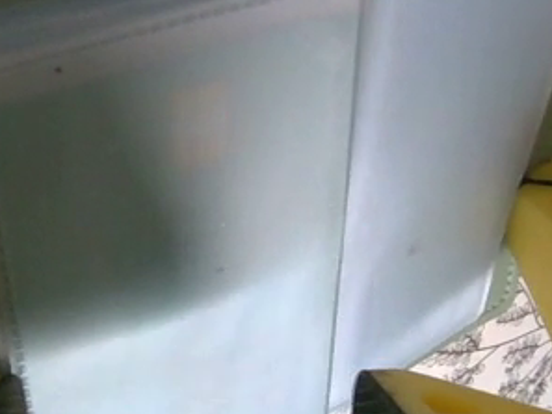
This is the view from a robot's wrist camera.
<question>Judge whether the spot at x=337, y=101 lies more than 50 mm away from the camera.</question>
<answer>Yes</answer>
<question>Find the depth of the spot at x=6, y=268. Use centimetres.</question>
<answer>8.2 cm</answer>
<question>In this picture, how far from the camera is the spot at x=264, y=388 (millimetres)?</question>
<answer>128 mm</answer>
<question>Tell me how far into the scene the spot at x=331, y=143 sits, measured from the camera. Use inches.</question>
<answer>4.4 in</answer>
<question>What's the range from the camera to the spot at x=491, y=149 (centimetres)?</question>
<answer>15.1 cm</answer>
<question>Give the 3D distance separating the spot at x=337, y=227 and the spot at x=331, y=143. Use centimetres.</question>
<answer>1.7 cm</answer>
